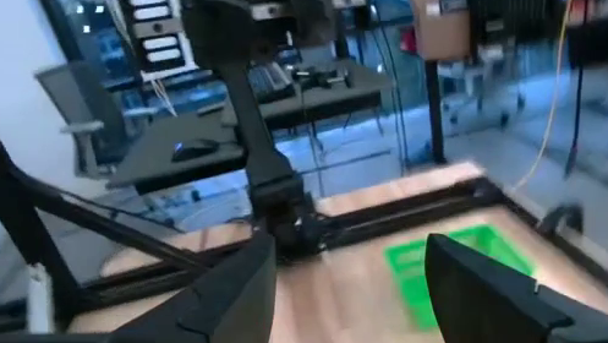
The distance between the lens and point 552,277 is 49 centimetres.
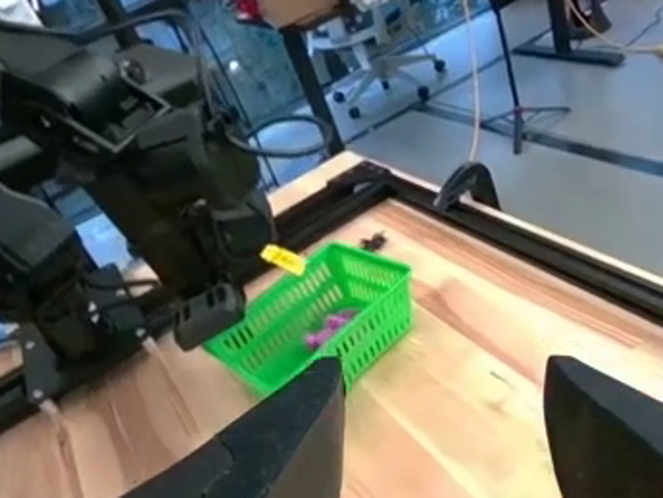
The distance between the lens and point 433,418 is 43 centimetres.
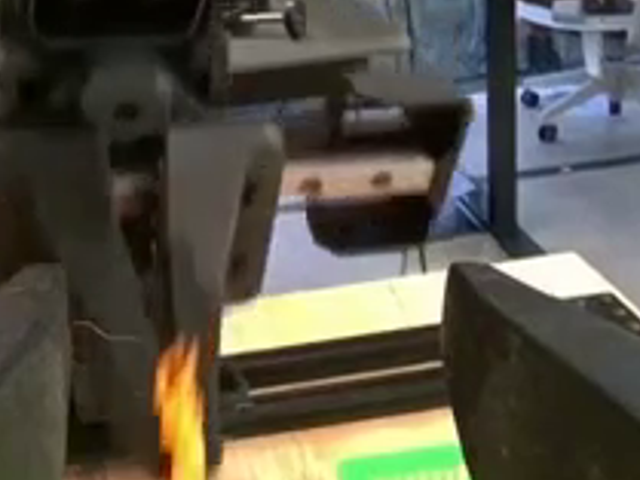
The distance between the lens and point 344,233 is 29 centimetres.
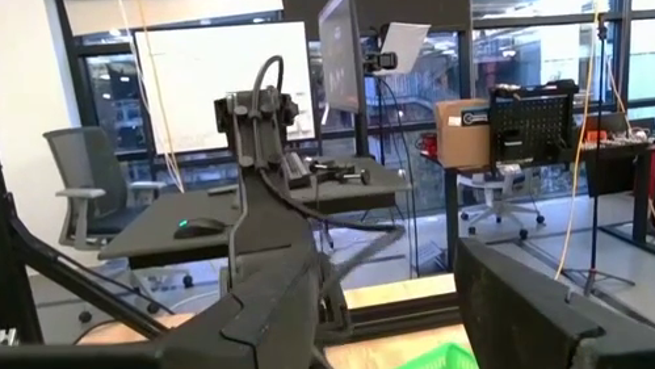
The distance between the lens and point 32,84 is 309 centimetres.
